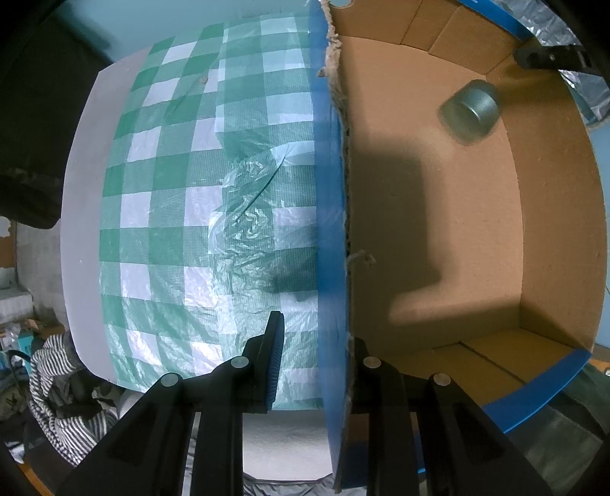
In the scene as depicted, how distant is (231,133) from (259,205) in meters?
0.065

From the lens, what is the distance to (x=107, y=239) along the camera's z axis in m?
0.159

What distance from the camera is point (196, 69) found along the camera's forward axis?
154 millimetres

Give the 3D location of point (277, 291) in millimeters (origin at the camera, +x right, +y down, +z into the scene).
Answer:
(-18, 25, 164)

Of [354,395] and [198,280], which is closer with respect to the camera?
[354,395]

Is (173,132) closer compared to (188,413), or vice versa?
(188,413)

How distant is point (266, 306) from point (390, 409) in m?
0.123

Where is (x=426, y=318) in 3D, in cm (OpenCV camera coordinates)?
(9.9, 5.0, 16.5)

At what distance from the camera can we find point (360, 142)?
15.9 cm

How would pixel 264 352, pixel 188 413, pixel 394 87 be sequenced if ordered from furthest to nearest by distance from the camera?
pixel 394 87, pixel 264 352, pixel 188 413

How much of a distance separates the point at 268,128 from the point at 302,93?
0.146ft

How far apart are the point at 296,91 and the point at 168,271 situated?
7.01 inches

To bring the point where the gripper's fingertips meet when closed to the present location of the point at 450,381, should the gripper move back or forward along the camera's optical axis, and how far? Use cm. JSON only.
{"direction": "back", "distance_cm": 7.1}

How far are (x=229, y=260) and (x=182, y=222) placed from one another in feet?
0.160

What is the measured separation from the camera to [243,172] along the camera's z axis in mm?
159

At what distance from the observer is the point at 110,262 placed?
0.525 ft

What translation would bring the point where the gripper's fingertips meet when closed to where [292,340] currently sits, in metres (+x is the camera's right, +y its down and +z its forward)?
(-0.008, 0.028, 0.035)

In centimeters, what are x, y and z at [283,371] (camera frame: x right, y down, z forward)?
(-1.5, 8.9, 16.6)

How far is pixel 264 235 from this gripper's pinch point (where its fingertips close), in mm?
64

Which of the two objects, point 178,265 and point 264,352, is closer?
point 264,352

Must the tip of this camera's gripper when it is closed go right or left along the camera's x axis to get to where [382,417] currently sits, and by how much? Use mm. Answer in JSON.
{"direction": "right", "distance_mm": 22}

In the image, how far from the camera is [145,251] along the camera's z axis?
0.527ft

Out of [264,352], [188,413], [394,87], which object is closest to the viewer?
[188,413]

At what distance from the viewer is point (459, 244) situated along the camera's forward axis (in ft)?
0.537

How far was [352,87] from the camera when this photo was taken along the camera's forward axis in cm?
15.6

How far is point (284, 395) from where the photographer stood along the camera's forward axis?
16.7 centimetres

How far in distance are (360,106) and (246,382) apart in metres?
0.197
